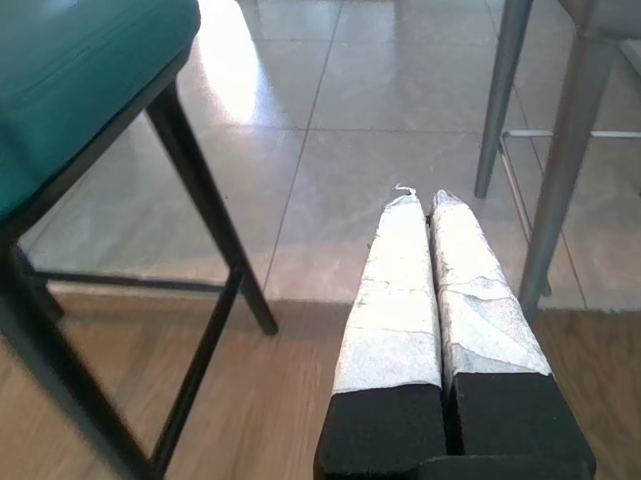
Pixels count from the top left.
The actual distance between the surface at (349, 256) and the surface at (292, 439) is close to 15 in.
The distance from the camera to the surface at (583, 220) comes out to 42 in.
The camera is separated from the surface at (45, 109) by 13 in.
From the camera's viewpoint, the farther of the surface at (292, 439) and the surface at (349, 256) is the surface at (349, 256).
